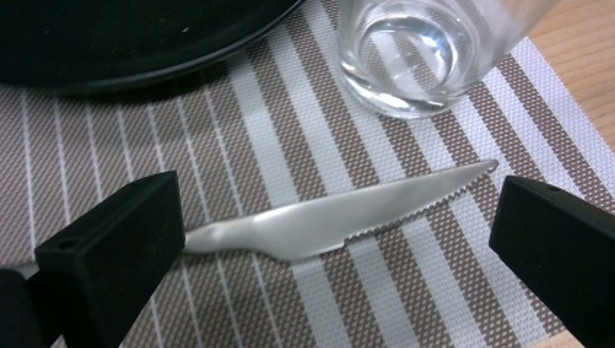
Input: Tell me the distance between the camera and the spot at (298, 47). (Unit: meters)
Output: From the lens, the spot at (298, 47) is about 0.153 meters away.
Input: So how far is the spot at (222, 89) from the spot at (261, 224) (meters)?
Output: Straight-line distance, the spot at (222, 89) to the spot at (261, 224): 0.066 meters.
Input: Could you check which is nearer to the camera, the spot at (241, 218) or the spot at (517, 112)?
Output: The spot at (241, 218) and the spot at (517, 112) differ in depth, and the closer of them is the spot at (241, 218).
